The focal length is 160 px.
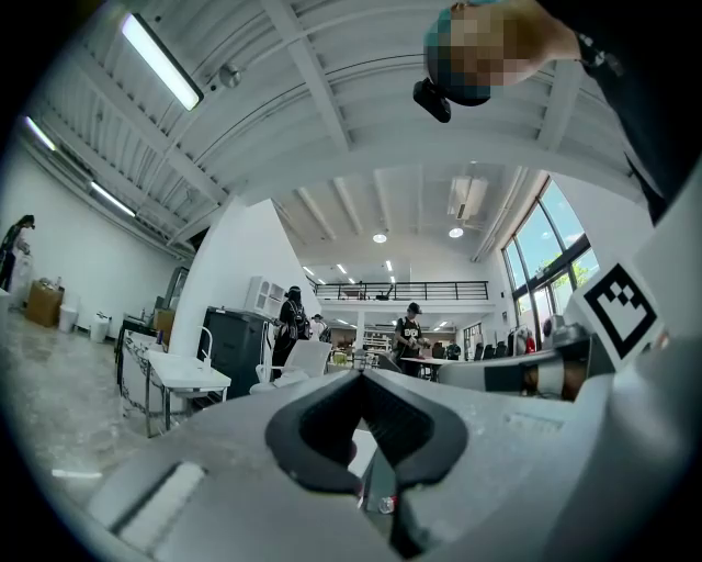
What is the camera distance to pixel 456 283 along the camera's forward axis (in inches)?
223.90

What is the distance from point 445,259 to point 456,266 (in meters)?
0.50

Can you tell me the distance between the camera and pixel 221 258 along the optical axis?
1529mm

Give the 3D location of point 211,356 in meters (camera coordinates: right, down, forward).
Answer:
(-1.350, 0.662, 1.190)

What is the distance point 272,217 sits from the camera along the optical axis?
10.682ft

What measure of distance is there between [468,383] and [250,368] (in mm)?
1826

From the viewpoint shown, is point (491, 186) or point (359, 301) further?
point (359, 301)

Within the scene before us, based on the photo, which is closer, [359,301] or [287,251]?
[287,251]

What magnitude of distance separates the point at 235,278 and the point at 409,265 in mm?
6102

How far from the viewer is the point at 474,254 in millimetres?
5595

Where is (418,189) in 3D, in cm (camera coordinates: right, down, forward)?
(198.0, -303.4, 460.5)

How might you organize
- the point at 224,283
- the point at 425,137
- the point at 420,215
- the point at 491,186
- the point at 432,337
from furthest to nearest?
the point at 432,337 > the point at 420,215 > the point at 491,186 > the point at 224,283 > the point at 425,137

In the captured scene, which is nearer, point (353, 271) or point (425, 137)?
point (425, 137)

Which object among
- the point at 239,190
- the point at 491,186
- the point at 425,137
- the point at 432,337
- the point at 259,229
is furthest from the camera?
the point at 432,337

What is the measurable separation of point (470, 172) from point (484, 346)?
5.66 metres

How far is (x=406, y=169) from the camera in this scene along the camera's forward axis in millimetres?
4102

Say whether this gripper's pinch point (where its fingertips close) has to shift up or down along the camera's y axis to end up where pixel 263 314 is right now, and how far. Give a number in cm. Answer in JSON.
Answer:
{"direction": "down", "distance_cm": 49.0}

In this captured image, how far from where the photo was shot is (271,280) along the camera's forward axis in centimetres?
319.7

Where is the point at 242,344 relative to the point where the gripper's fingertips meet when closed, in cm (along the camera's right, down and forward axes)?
(-105.5, 49.2, 121.4)

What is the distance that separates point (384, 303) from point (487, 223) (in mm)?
4611

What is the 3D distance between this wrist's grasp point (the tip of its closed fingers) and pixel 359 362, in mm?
6111

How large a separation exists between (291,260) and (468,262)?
249.95 inches

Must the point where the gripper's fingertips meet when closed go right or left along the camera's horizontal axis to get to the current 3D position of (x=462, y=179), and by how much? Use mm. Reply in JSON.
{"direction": "right", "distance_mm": 2727}

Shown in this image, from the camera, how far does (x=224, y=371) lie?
116.9cm

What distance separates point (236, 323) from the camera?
135.6 cm

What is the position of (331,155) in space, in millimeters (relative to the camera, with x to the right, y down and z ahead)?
(-204, -1127, 1208)

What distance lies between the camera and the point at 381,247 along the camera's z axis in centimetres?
697.5
